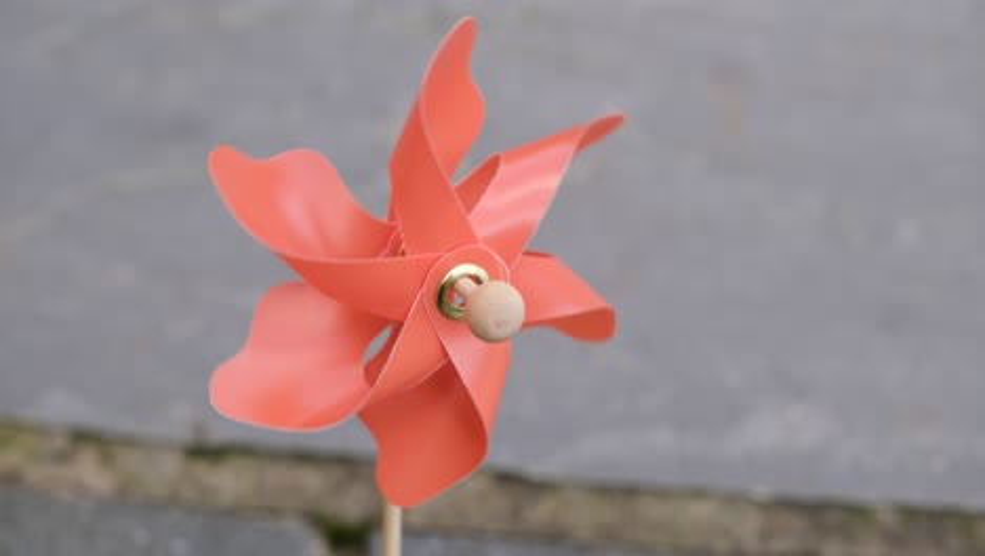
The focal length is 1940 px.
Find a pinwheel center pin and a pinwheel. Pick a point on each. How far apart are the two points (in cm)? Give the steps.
Pinwheel center pin: at (480, 302), depth ≈ 67.0 cm
Pinwheel: at (403, 285), depth ≈ 70.4 cm
Gap in the image plane ≈ 2.9 cm
Depth gap = 70.4 − 67.0 = 3.4 cm
Distance = √(gap in the image plane² + depth gap²) = √(2.9² + 3.4²) = 4.5 cm
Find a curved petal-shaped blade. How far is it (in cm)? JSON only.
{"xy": [436, 150], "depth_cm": 72.6}
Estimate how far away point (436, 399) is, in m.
0.732
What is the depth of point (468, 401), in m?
0.727
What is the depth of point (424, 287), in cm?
70.5
